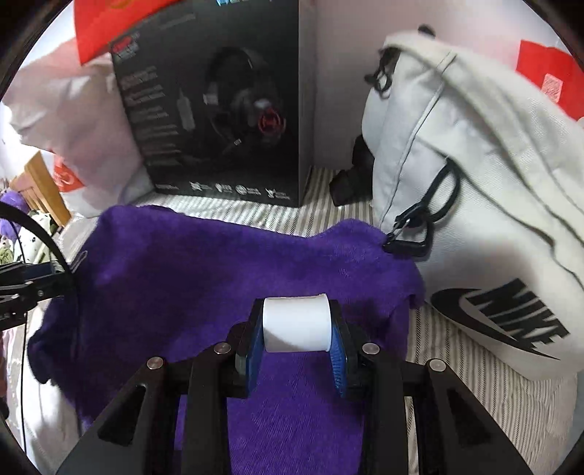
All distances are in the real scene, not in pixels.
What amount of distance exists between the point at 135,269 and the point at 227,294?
0.373ft

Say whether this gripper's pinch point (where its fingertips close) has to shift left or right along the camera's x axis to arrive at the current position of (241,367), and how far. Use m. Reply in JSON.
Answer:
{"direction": "left", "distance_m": 0.020}

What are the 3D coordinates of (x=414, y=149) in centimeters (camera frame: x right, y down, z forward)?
(6.7, -5.6, 10.6)

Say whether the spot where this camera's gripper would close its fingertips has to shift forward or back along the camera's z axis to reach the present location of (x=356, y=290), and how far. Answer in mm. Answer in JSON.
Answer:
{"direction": "forward", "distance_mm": 33}

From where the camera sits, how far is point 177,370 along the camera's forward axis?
6.6cm

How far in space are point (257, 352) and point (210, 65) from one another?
0.208 m

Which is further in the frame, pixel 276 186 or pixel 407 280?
pixel 276 186

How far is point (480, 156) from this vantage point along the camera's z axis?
0.087m

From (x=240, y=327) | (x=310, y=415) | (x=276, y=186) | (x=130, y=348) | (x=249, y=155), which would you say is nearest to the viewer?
(x=240, y=327)

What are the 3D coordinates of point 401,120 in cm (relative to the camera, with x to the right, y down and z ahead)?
(6.1, -7.5, 10.6)

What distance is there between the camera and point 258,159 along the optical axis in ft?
0.673

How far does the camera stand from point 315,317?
98mm

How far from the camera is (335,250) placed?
164mm

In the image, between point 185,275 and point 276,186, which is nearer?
point 185,275

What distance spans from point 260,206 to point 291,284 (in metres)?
0.111

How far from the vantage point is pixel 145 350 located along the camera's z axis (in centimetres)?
14.2

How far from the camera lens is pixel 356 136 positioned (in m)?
0.253

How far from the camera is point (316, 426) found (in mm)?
114

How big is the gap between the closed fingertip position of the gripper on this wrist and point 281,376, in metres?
0.054

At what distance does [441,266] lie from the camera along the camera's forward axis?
12.5 cm

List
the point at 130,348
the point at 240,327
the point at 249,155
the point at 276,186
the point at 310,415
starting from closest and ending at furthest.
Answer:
the point at 240,327, the point at 310,415, the point at 130,348, the point at 249,155, the point at 276,186

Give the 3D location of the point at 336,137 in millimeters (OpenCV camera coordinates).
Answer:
(51, -142, 260)

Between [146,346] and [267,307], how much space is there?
13.2 centimetres

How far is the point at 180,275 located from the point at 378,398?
19.0 centimetres

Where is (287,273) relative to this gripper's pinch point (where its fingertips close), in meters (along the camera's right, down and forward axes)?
(-0.009, -0.017, 0.048)

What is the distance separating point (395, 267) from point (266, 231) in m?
0.101

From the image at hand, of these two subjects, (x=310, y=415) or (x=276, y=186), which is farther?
(x=276, y=186)
